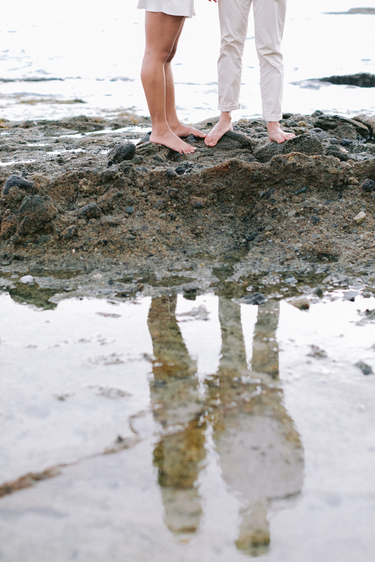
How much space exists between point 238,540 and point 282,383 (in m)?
0.56

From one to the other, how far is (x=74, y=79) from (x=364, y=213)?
9515mm

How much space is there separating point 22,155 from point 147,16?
149 cm

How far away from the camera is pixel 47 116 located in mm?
6559

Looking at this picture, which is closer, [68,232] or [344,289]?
[344,289]

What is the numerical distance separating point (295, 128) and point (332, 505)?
2.97 metres

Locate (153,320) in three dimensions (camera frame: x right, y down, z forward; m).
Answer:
(-0.13, 0.15, 1.82)

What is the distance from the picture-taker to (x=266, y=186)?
8.69ft

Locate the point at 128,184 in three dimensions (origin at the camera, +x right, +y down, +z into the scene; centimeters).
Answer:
(-32, -52, 262)

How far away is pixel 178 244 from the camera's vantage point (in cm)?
240

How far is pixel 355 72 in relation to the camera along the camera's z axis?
359 inches

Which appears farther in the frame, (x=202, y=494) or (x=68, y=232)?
(x=68, y=232)

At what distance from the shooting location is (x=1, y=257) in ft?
7.79

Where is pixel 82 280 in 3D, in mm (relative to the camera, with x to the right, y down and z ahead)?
(-459, -3, 2143)

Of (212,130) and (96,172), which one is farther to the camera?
(212,130)

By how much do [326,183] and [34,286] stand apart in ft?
5.23

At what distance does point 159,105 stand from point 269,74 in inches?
27.4

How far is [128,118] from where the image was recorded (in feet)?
19.5

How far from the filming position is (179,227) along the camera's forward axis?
2482mm

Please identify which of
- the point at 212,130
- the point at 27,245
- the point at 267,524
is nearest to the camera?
the point at 267,524

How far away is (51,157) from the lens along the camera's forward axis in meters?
3.52

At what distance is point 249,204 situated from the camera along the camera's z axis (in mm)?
2628

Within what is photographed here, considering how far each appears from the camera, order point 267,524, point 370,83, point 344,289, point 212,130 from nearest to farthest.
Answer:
point 267,524, point 344,289, point 212,130, point 370,83
